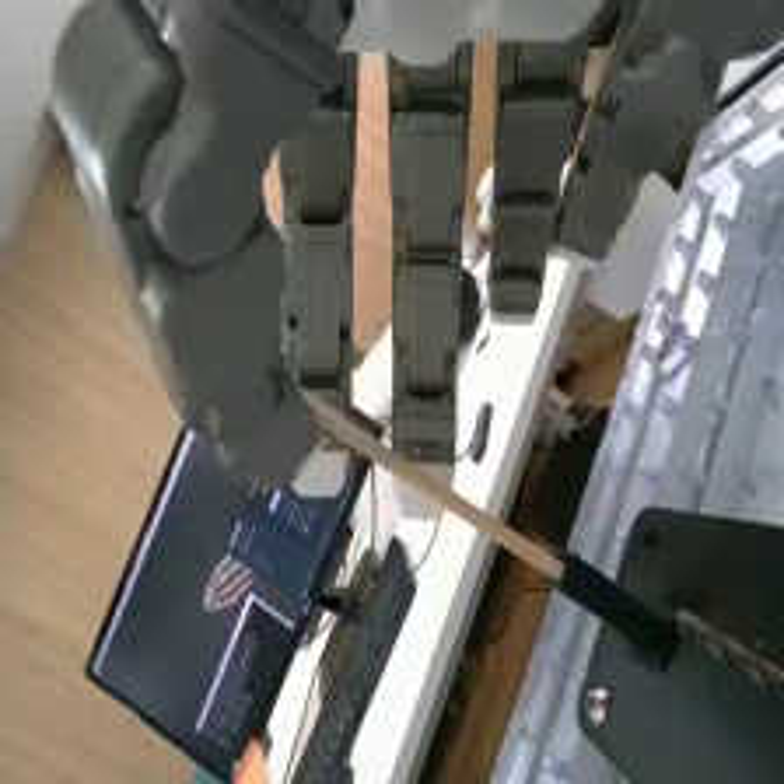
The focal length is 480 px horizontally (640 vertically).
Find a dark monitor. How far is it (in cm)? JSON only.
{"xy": [211, 610], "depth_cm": 85.5}
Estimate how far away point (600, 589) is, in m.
0.154
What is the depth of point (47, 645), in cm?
232.0
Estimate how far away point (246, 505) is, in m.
0.866
